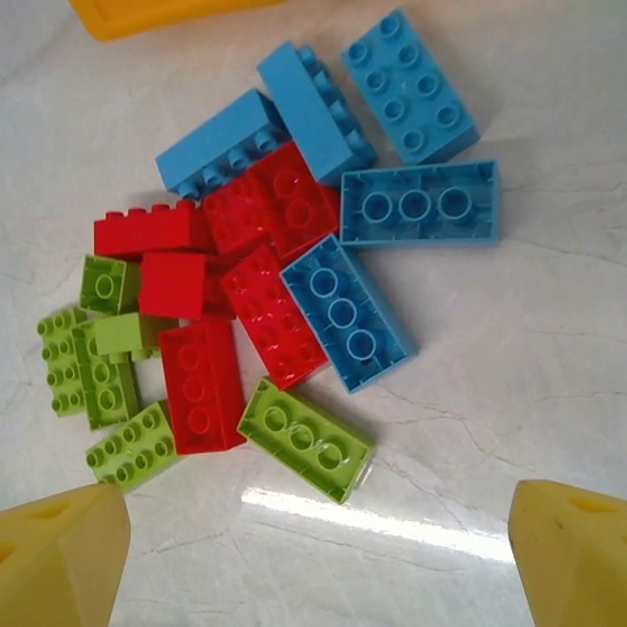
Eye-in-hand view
Question: Reading the picture like a line of English text, which of the green lego near (293, 430) or the blue brick near (421, 111) would you reach first? Answer in JSON.
Answer: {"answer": "the green lego"}

Question: If the blue brick near (421, 111) were pushed sideways toward the image's middle, would it go right or left? Answer in JSON.
Answer: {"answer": "left"}

